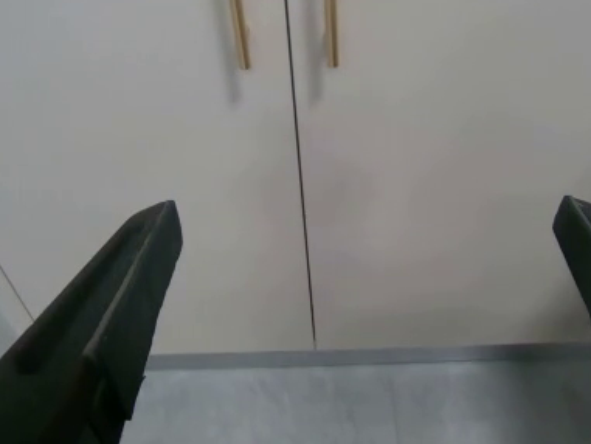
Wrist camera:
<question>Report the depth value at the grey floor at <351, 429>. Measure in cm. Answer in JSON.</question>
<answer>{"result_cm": 79.0}</answer>
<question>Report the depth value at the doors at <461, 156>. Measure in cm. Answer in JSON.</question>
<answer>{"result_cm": 55.3}</answer>
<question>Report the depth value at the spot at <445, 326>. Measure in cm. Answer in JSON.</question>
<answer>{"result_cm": 73.6}</answer>
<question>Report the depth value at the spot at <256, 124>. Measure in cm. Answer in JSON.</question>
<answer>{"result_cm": 53.9}</answer>
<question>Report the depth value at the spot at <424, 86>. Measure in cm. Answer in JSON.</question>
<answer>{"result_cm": 50.4}</answer>
